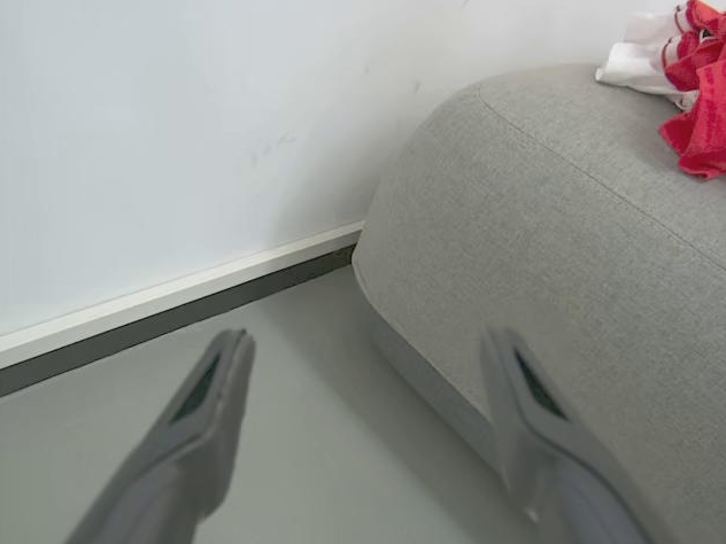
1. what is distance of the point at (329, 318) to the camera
69.8 cm
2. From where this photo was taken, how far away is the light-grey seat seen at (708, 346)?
36.8 cm
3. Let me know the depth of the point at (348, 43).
52.6 cm
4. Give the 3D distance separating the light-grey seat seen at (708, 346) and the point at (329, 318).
42.6 cm
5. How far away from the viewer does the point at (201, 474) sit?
8.1 cm
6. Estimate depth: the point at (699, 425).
37.4 cm
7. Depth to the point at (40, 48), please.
34.6 cm
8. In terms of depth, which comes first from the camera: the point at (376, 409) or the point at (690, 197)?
The point at (690, 197)
